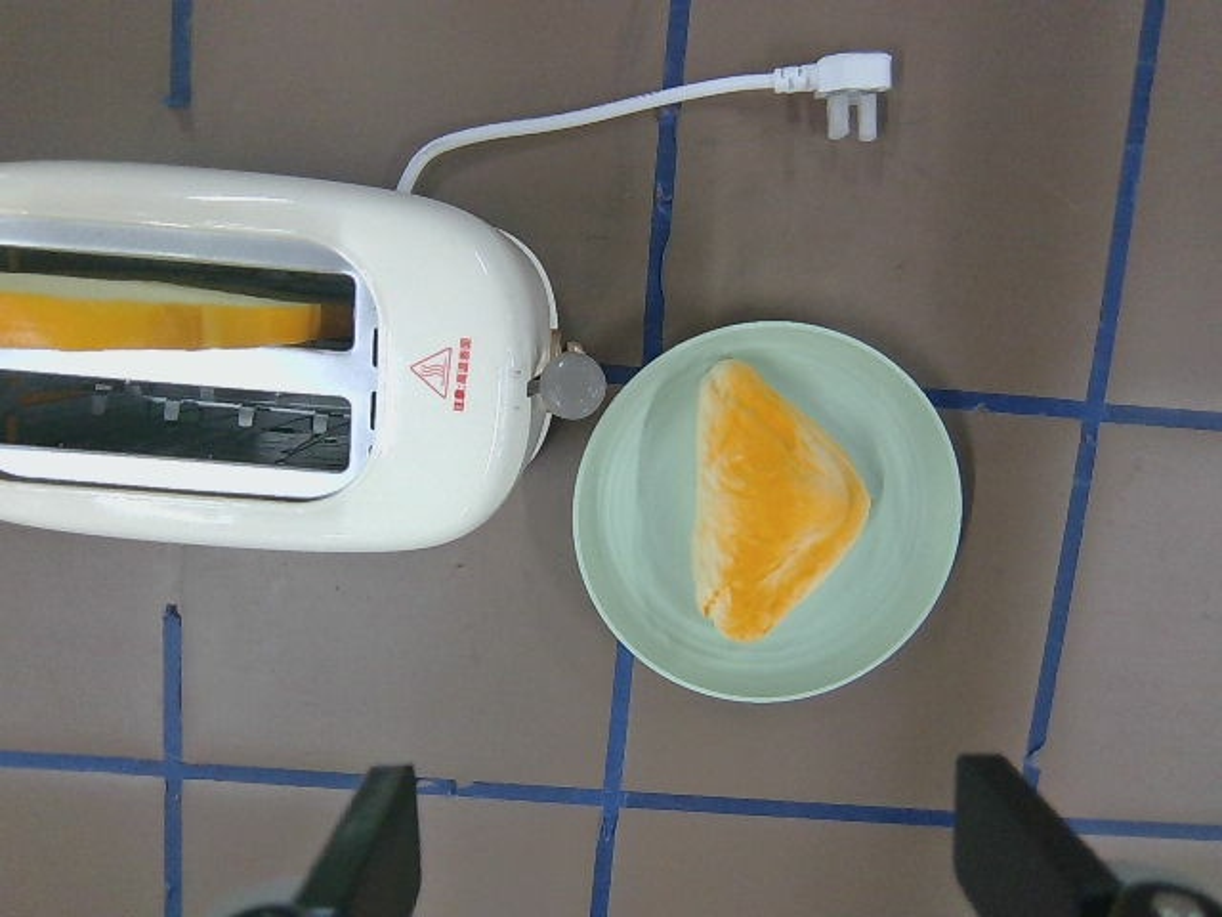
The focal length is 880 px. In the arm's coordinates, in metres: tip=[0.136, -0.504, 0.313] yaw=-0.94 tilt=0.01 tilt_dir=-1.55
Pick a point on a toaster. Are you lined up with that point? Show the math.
Toaster: pixel (379, 430)
Going straight down, the gripper lands at: (632, 509)
Error right in the picture ≈ -0.091 m
Error up in the picture ≈ 0.054 m
Picture right, in the arm's axes = (cos(yaw), sin(yaw)) = (cos(-0.94), sin(-0.94)) = (0.590, -0.808)
Picture up, in the arm's axes = (-sin(yaw), cos(yaw)) = (0.808, 0.590)
Move = error right * picture right + error up * picture up = -0.091 * (0.590, -0.808) + 0.054 * (0.808, 0.590) = (-0.010, 0.105) m
New position = tip + move = (0.136, -0.504) + (-0.010, 0.105) = (0.126, -0.399) m
Distance to move = sqrt((-0.010)^2 + 0.105^2) = 0.105 m
Lined up (within 0.02 m)? 0.105 >= 0.02, so no
